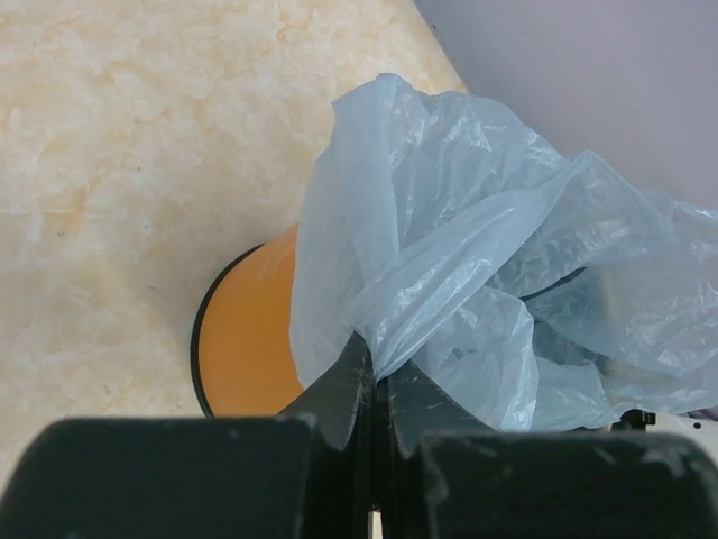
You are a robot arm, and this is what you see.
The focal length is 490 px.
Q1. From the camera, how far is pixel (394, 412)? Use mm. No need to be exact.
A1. 85 millimeters.

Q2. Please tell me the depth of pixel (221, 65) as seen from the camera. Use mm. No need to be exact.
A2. 515 millimeters.

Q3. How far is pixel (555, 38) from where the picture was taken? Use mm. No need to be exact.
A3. 655 millimeters.

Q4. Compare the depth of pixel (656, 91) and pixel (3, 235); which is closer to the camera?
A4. Pixel (3, 235).

